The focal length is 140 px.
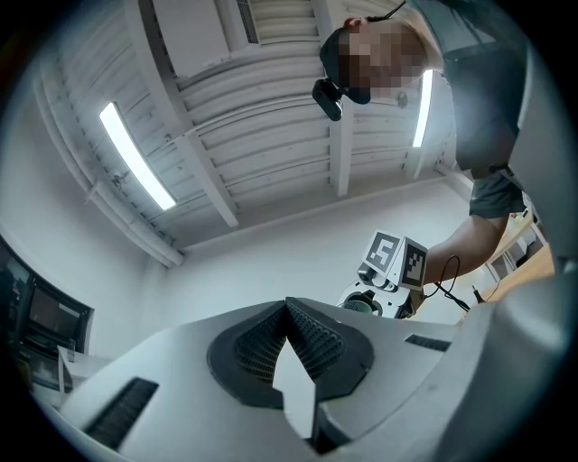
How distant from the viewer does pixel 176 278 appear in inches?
70.96

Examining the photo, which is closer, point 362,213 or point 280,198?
point 362,213

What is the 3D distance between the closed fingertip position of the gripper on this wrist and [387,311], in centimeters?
15.4

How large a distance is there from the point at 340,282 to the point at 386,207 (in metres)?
1.396

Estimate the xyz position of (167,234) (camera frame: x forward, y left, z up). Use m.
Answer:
(2.070, 2.301, -0.116)

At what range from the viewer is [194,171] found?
1233mm

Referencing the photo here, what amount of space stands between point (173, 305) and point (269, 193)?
2280 millimetres

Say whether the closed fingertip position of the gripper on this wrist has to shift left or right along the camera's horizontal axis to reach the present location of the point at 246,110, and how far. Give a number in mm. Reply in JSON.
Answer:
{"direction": "left", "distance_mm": 461}

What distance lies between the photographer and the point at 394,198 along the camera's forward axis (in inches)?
74.63

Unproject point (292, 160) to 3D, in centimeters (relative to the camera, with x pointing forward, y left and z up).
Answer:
(168.6, -4.9, 90.6)

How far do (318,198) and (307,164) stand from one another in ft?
1.740

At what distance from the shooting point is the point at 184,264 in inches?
76.35

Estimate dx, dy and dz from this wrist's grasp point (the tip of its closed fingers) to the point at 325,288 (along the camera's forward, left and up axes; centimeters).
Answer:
(124.7, -39.1, -59.7)

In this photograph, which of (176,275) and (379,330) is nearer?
(379,330)

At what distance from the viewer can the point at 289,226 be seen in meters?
1.982

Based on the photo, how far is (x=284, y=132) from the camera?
1403mm

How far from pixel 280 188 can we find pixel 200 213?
1.340 metres

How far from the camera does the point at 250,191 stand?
75.13 inches

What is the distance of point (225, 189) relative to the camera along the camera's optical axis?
5.644 feet

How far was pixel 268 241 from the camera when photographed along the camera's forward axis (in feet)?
6.220

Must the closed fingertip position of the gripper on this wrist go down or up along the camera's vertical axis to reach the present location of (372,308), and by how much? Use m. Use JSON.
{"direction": "down", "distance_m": 0.077}

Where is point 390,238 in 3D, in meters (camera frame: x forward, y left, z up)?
(0.171, -0.150, -0.016)

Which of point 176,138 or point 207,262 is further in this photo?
point 207,262

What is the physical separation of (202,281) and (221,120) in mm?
2085

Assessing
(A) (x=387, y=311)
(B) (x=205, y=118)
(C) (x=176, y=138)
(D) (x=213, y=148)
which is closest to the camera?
(A) (x=387, y=311)

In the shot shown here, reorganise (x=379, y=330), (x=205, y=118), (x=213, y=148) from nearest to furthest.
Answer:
(x=379, y=330) < (x=205, y=118) < (x=213, y=148)

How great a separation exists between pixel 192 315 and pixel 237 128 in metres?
2.391
